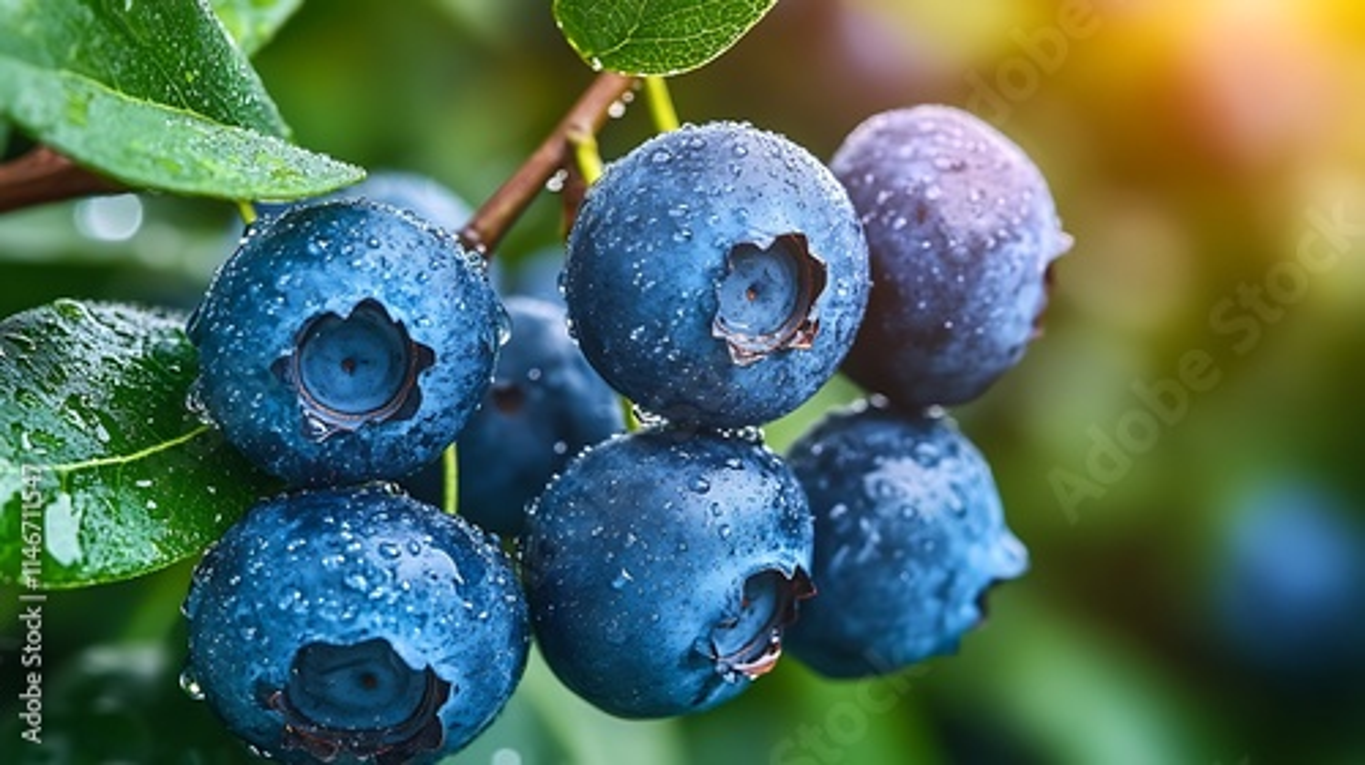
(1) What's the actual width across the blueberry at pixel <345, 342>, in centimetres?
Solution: Close to 1.5 centimetres.
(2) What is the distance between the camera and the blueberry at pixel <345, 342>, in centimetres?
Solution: Roughly 13.2 centimetres from the viewpoint.
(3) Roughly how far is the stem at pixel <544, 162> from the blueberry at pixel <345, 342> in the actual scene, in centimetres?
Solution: It comes to 2.1 centimetres.
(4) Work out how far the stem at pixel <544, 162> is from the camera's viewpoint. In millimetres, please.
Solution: 148 millimetres.
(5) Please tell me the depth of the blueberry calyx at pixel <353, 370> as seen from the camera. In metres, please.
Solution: It's roughly 0.133 metres from the lens.
